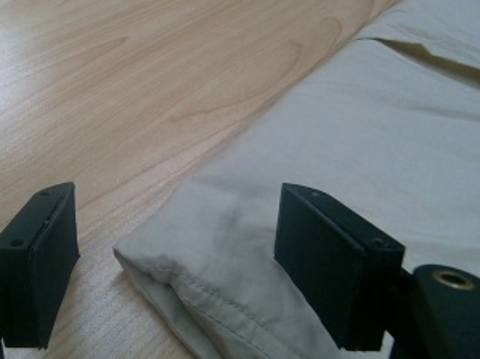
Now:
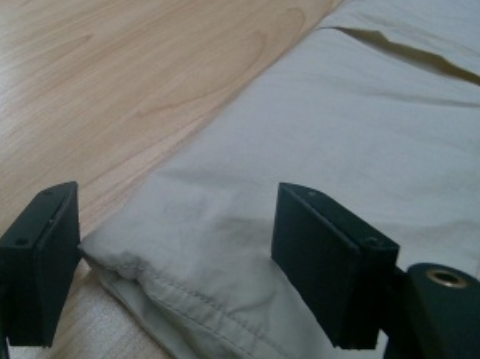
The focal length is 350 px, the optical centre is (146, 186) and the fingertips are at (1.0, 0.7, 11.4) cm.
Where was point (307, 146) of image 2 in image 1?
[343, 158]
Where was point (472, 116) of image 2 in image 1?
out of view
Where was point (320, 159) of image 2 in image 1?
[357, 172]
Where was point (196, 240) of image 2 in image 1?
[231, 248]
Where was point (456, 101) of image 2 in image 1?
out of view
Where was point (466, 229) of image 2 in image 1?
out of view
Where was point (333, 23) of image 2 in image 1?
[371, 34]
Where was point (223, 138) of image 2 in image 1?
[259, 147]
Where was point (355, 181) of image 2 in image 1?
[394, 197]
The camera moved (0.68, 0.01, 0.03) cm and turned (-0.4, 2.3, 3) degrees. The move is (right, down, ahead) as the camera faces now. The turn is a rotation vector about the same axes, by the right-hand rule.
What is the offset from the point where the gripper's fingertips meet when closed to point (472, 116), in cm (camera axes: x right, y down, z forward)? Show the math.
Same point in image 1: out of view, so can't triangulate
Depth by eye ~ 15.1 cm
Right of the camera ~ 14.3 cm
Down from the camera ~ -3.1 cm
From the fingertips = (right, down, depth) - fingertips = (14.3, -3.1, 15.1) - (1.0, 0.7, 11.4) = (13.3, -3.8, 3.7) cm
Is that point where the fingertips would close? no
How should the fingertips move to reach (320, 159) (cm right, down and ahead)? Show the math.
Same point in image 1: (357, 172)
Lens distortion: small
With the camera's turn undone = (357, 172) rotated by (0.4, -2.3, -3) degrees = (337, 159)
Parallax in x = 337 - 320 = 17 px
Pixels from centre = 337 - 146 = 191 px
Depth = (focal length * move right - pixels from centre * move ahead) / parallax = (350 * 0.68 - 191 * 0.03) / 17 = (238 - 5.73) / 17 = 232.27 / 17 = 13.7 cm
Right of the camera = (x - centre x) * depth / focal length = (320 - 146) * 13.7 / 350 = 6.8 cm
Down from the camera = (y - centre y) * depth / focal length = (159 - 186) * 13.7 / 350 = -1.1 cm
From the fingertips = (right, down, depth) - fingertips = (6.8, -1.1, 13.7) - (1.0, 0.7, 11.4) = (5.8, -1.8, 2.3) cm
Is that point where the fingertips would close? no
